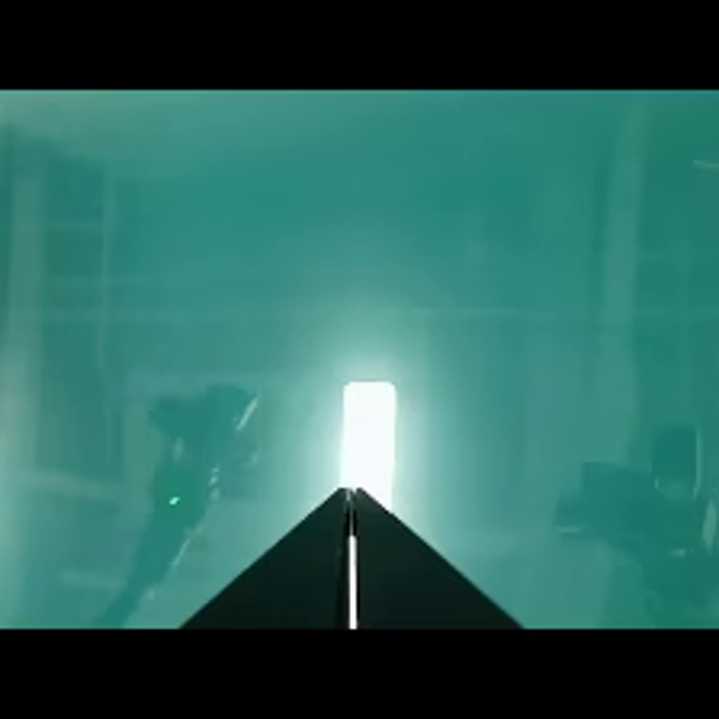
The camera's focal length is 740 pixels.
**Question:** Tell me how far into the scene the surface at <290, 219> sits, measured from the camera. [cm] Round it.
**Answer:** 40 centimeters.

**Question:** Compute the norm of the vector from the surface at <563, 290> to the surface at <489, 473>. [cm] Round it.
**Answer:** 10 centimeters.

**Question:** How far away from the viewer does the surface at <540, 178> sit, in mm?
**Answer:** 373 millimeters.

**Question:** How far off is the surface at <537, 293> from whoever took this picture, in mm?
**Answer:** 368 millimeters.

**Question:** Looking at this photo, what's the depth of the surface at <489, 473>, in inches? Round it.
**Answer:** 15 inches.

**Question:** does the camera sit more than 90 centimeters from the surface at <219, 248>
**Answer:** No.

